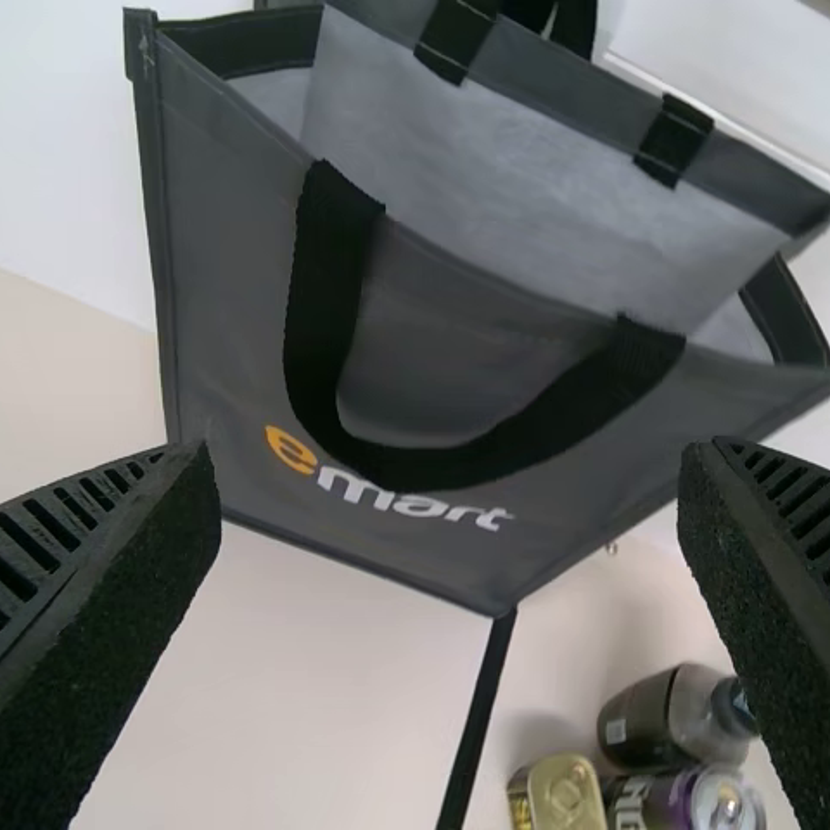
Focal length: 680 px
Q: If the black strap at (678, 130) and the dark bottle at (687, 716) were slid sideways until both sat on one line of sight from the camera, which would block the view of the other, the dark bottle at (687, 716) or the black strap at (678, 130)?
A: The black strap
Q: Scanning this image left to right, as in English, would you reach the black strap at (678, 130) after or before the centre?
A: After
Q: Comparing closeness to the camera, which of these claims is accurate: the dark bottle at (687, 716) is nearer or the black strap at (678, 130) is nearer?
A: The black strap is nearer
